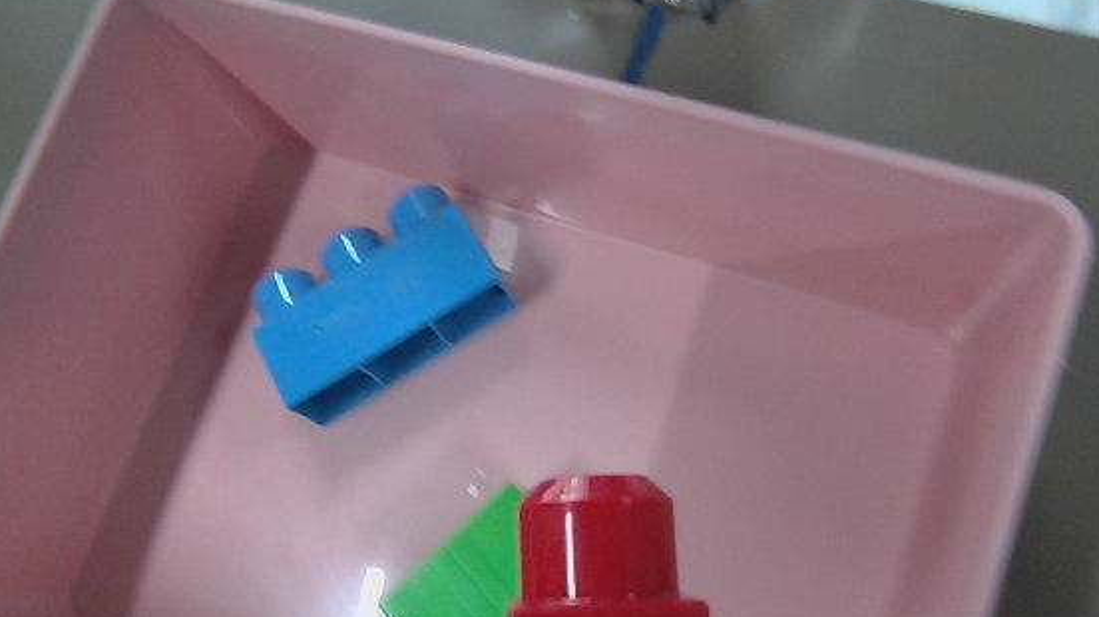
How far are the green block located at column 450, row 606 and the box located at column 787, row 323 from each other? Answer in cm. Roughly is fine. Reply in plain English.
That's roughly 16 cm.
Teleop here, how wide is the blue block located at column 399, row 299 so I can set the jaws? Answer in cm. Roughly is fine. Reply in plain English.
Roughly 6 cm.
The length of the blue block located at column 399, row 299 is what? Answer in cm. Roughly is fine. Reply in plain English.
Probably 9 cm.
